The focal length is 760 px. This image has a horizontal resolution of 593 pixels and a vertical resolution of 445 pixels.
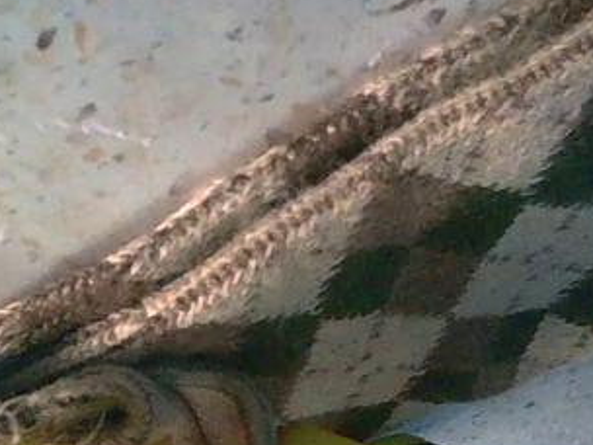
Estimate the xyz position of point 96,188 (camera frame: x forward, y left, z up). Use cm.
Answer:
(7.0, 1.9, 0.3)

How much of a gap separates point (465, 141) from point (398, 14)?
0.015m

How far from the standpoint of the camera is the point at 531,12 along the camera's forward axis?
3.08 inches

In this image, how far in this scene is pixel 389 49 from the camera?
0.076m

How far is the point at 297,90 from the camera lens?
7.4 cm

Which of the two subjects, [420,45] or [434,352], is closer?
[420,45]

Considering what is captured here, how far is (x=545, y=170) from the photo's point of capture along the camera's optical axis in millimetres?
89

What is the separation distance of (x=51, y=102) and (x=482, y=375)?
0.091m

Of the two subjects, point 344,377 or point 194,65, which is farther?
point 344,377

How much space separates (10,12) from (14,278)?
3.0 cm

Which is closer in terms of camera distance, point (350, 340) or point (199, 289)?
point (199, 289)

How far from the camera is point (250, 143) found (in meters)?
0.076

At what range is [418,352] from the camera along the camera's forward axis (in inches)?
4.38

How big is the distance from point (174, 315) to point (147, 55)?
2.8 centimetres

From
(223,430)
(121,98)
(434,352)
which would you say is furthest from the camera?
(434,352)

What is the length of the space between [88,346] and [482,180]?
46mm

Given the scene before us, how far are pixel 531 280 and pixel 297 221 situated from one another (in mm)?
45

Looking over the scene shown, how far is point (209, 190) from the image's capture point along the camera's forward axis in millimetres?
78

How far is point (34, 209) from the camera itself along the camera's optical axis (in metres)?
0.068

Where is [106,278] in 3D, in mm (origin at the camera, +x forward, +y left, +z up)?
(76, 19, -6)

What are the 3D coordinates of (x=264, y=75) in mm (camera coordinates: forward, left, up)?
(70, 3, 14)

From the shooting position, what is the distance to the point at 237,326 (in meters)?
0.083

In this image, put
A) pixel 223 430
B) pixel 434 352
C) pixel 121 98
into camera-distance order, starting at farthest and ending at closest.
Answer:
pixel 434 352
pixel 223 430
pixel 121 98
